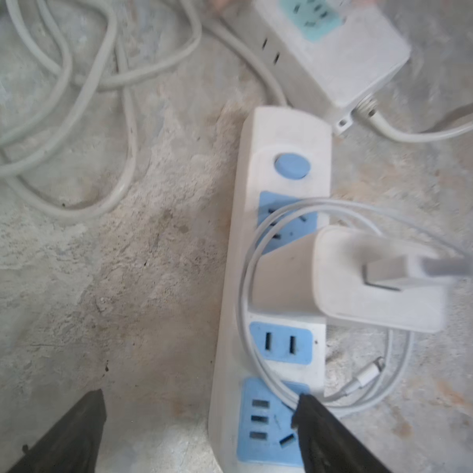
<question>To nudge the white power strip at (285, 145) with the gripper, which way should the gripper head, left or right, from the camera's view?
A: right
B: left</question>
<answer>A</answer>
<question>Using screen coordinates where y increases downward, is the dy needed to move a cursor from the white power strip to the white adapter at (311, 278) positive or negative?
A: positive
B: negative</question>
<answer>A</answer>
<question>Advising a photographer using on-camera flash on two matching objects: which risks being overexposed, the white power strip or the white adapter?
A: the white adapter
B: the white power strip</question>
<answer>A</answer>
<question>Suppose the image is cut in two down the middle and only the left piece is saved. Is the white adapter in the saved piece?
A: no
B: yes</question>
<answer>A</answer>
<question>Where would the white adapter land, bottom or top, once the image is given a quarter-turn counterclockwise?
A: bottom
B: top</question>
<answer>B</answer>
